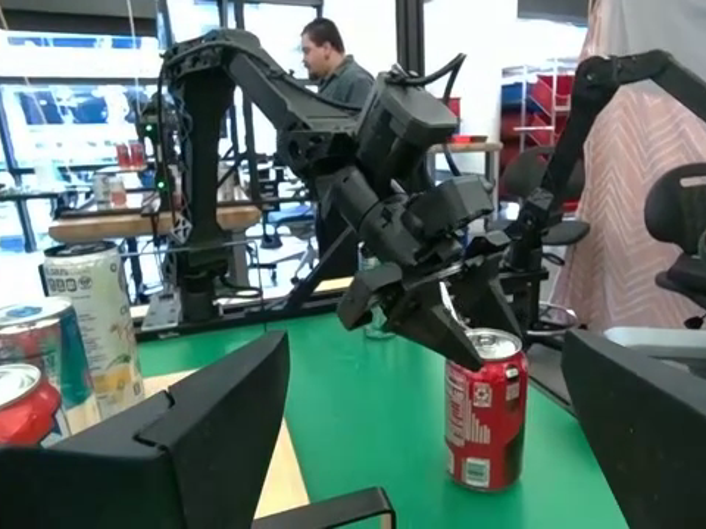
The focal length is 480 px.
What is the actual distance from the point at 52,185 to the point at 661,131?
3.907 meters

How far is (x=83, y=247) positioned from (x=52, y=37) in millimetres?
3960

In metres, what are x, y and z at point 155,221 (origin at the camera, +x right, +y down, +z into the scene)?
(-0.749, -0.165, 1.855)

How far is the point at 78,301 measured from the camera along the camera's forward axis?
0.406m

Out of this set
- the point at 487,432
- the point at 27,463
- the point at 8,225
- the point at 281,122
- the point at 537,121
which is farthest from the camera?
the point at 537,121

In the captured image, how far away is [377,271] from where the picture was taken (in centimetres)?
34.5

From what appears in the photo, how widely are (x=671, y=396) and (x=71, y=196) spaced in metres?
3.980

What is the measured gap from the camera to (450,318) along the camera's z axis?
1.166 ft

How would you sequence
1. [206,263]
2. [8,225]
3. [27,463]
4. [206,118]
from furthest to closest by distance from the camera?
1. [8,225]
2. [206,263]
3. [206,118]
4. [27,463]

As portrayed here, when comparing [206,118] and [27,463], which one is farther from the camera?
[206,118]

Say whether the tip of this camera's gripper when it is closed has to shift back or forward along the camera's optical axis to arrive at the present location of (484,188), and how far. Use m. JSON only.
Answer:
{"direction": "forward", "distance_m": 0.266}

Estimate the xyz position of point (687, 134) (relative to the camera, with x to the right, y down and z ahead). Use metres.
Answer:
(1.409, -0.549, 1.905)

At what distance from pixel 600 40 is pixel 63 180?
3652 mm

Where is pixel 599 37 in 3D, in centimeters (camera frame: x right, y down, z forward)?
(118.9, -109.6, 221.5)

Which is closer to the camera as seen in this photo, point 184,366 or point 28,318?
point 28,318

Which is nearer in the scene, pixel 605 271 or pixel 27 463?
pixel 27 463

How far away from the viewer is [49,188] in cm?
352.1

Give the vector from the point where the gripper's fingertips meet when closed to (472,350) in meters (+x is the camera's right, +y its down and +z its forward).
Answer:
(0.074, 0.045, 0.245)

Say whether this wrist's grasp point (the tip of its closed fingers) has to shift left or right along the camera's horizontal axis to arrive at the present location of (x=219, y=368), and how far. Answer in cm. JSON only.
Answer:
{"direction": "left", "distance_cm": 4.0}

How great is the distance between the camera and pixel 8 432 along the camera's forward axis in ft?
0.772

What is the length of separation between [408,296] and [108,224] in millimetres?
1731

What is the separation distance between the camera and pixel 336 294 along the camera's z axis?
870 millimetres

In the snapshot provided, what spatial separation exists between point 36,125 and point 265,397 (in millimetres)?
4276

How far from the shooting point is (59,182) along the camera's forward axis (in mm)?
3616

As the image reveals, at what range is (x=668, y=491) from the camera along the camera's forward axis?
2.76 inches

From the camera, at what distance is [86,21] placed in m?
3.555

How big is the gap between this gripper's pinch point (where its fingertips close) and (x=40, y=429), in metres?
0.232
